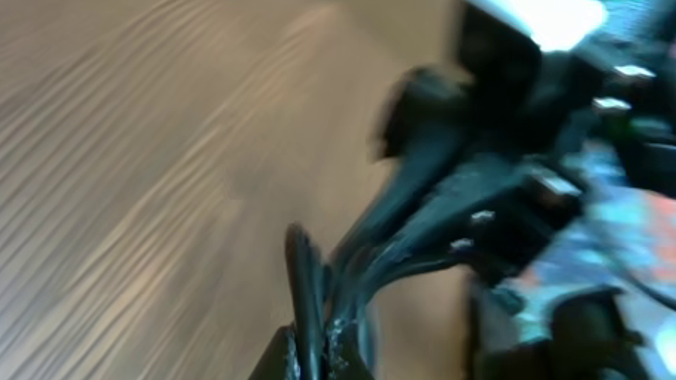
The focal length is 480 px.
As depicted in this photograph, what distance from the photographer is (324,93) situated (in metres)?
0.646

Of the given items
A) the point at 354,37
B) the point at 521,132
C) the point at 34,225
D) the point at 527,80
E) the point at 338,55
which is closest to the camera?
the point at 527,80

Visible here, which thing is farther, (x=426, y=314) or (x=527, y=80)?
(x=426, y=314)

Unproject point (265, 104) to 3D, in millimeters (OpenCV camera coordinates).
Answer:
(-83, -98, 547)

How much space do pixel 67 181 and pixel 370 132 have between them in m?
0.417

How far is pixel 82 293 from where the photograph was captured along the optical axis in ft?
0.997

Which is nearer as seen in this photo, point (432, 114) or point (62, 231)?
point (432, 114)

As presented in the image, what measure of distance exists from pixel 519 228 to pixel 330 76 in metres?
0.503

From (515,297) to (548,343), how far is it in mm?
171

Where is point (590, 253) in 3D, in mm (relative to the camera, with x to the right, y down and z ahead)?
(549, 138, 1065)

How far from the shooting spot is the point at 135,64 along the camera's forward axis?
0.448 m

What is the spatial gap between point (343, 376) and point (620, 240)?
1127 mm

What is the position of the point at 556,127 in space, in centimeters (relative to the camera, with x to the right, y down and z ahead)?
(9.4, -2.7, 21.1)

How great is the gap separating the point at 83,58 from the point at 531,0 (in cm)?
38.1

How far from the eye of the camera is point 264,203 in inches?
18.02

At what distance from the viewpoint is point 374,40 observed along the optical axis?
869mm

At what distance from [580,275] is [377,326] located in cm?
80.6

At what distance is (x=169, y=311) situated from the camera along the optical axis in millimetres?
337

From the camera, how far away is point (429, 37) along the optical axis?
0.851 meters

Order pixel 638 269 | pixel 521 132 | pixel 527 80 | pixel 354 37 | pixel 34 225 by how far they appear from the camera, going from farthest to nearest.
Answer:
pixel 638 269 → pixel 354 37 → pixel 34 225 → pixel 521 132 → pixel 527 80

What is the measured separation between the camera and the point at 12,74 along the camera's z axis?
35.6 cm

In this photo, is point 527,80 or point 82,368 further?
point 82,368

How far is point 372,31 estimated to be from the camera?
2.848 ft
